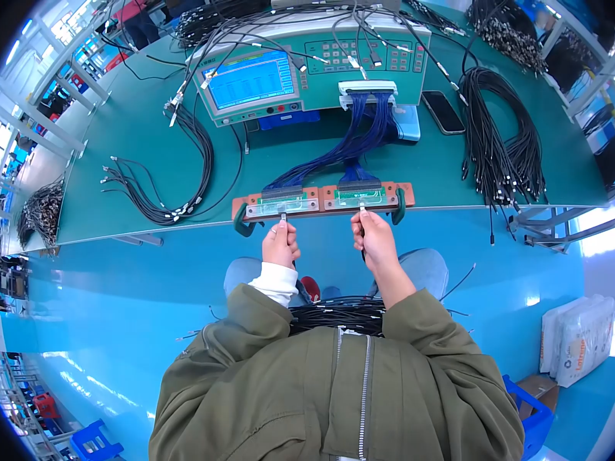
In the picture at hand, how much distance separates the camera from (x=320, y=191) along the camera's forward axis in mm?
448

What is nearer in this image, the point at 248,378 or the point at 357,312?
the point at 248,378

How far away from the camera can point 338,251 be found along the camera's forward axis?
1163 millimetres

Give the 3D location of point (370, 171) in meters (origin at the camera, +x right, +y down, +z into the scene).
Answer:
(0.124, -0.118, 0.444)

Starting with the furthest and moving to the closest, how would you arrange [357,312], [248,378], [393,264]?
[357,312], [393,264], [248,378]

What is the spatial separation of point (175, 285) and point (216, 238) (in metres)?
0.534

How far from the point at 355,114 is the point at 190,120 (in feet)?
1.541

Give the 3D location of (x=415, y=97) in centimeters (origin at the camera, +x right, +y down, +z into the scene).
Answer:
(21.0, -26.8, 38.0)

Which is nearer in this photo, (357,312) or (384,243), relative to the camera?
(384,243)

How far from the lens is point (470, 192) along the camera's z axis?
16.86 inches

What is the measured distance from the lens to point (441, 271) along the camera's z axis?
0.543 m

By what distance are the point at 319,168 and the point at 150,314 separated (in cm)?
174.8

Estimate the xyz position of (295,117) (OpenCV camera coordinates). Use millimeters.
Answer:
(-30, -258, 493)

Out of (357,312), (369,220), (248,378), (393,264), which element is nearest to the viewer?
(248,378)

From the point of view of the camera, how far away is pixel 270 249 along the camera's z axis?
403 mm

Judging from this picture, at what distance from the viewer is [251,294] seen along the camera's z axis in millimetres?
369

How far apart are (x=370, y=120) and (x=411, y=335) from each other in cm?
36.5

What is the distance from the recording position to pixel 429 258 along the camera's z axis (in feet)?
1.843

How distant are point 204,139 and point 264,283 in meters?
0.396

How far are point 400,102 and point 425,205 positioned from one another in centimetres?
21.3

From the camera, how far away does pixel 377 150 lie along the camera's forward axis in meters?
0.465

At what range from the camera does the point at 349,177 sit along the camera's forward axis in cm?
44.7
